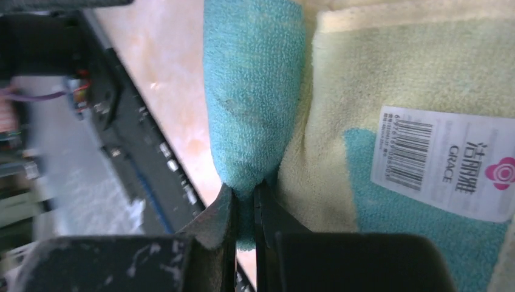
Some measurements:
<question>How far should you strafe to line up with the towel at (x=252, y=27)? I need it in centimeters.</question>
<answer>0.2cm to the right</answer>
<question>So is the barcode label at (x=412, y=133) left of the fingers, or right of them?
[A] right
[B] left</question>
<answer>A</answer>
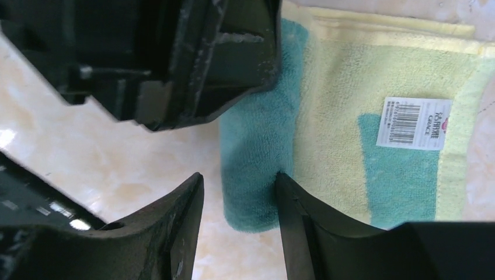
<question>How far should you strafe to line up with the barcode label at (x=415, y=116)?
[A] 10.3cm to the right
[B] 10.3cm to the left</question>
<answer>A</answer>
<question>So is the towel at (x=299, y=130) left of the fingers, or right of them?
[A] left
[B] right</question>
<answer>B</answer>
